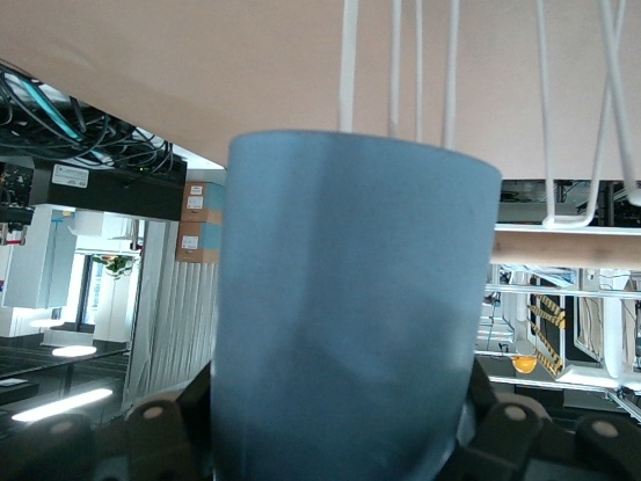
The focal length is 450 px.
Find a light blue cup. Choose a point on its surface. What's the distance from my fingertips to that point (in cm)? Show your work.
Where the fingertips would meet: pixel (346, 377), depth ≈ 16.4 cm
Light blue cup: pixel (356, 246), depth ≈ 9.2 cm
Forward = object depth - fingertip depth = 9.2 - 16.4 = -7.2 cm
Right of the fingertips ≈ 0.7 cm
Down from the fingertips ≈ -5.4 cm
Total distance = sqrt(forward^2 + right^2 + down^2) = sqrt((-7.2)^2 + 0.7^2 + (-5.4)^2) = 9.0 cm
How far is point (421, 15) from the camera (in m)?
0.308
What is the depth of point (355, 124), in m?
0.578
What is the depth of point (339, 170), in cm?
9.1
